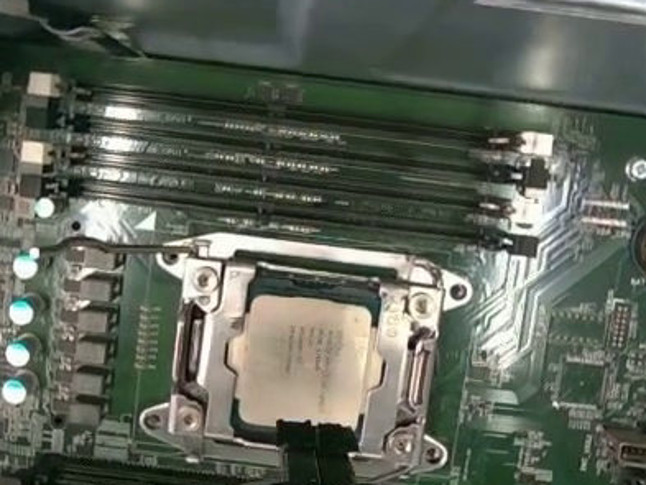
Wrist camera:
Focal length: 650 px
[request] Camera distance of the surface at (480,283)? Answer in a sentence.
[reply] I'd estimate 8.7 inches.
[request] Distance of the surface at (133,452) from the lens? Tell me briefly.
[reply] Approximately 8.7 inches.
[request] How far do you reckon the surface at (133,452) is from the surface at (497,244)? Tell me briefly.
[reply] 5.5 inches
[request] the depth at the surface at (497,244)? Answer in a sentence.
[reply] It's roughly 8.1 inches from the lens.
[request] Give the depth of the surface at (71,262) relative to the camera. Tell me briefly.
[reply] Approximately 8.3 inches.
